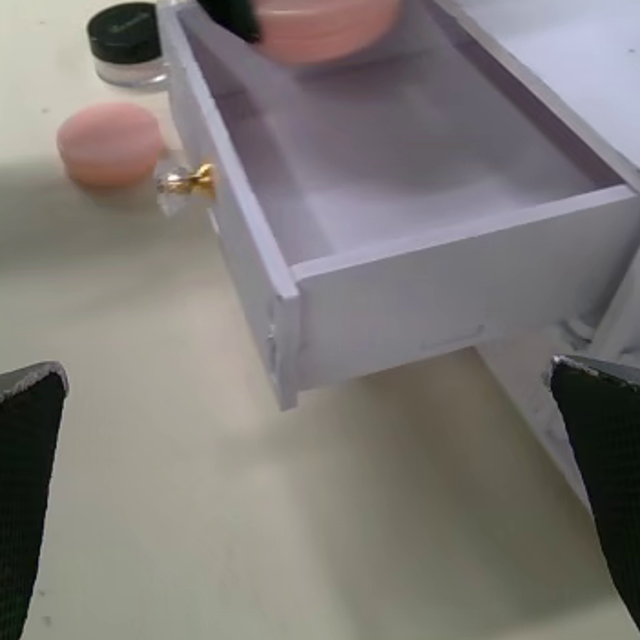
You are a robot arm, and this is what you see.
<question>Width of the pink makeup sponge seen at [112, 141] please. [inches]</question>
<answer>2.0 in</answer>
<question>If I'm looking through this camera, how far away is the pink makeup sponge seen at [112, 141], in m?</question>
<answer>0.360 m</answer>
